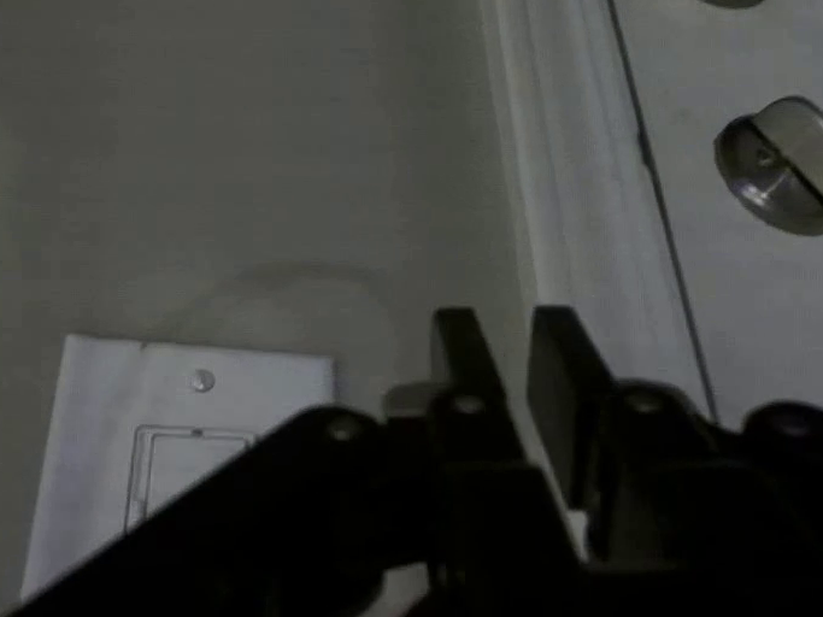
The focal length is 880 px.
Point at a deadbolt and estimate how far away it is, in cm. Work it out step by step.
Pixel: (780, 148)
Endpoints: (760, 111), (821, 234)
Apparent span = √((821 − 760)² + (234 − 111)²) = 137 px
Real span ≈ 5.9 cm
Depth = focal length × real span ÷ apparent span = 880 × 5.9 ÷ 137 = 37.9 cm
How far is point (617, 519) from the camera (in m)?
0.127
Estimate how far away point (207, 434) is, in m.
0.255
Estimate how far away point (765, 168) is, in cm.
37.9
